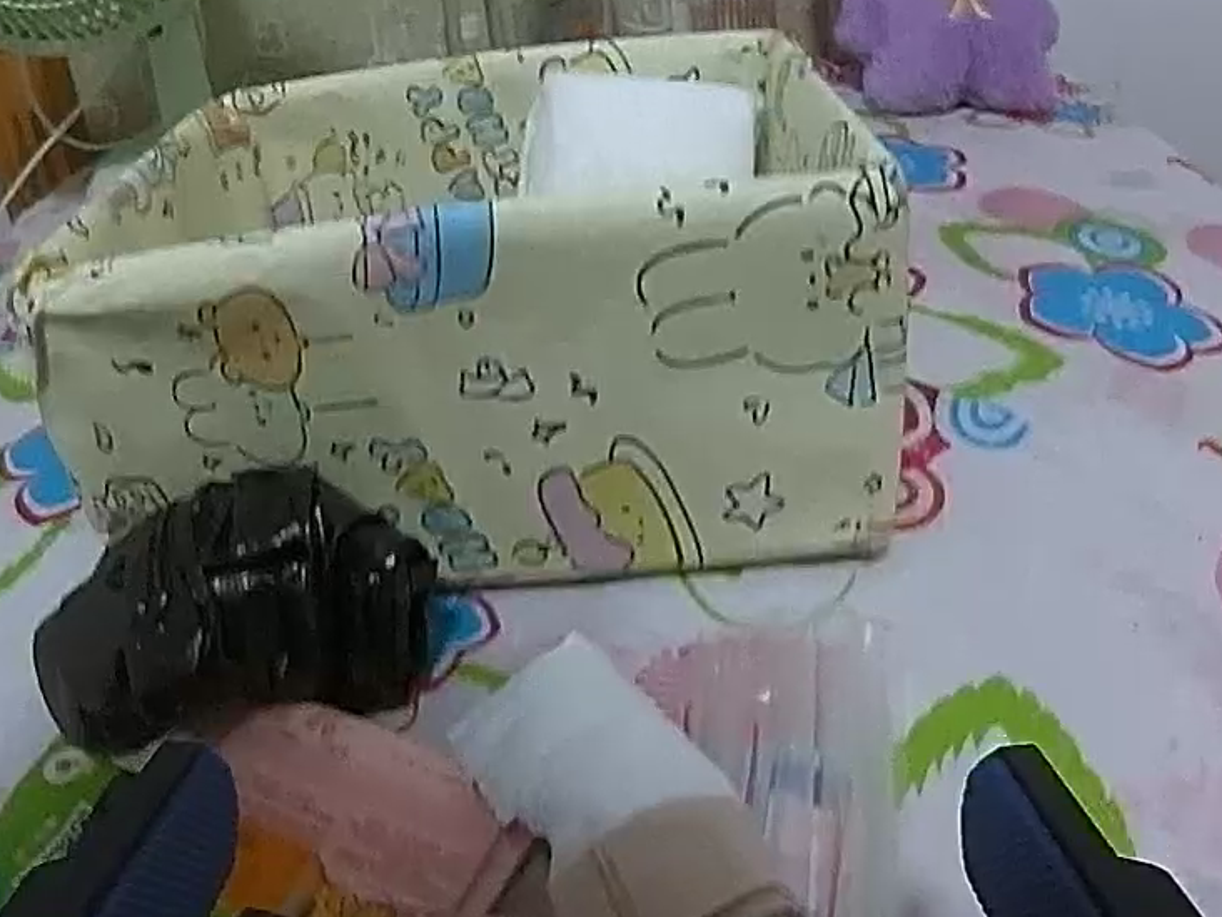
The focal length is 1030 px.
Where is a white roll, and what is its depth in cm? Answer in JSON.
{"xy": [601, 129], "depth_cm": 29.6}
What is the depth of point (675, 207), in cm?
18.9
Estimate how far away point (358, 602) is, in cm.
20.6
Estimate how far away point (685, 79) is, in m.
0.314
